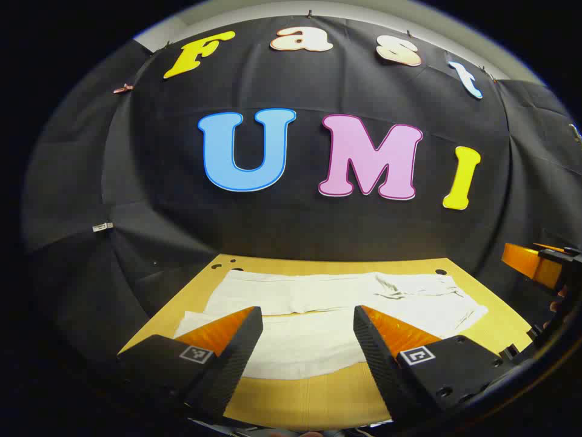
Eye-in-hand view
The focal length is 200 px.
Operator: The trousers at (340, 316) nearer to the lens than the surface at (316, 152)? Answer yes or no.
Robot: yes
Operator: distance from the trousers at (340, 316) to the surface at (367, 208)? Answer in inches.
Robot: 16.2 in
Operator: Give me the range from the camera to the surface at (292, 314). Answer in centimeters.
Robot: 45.9 cm
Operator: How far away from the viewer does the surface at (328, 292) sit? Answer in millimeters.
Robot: 559 mm
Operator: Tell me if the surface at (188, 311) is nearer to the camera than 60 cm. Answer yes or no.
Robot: yes
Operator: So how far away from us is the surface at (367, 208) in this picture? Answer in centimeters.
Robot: 63.5 cm
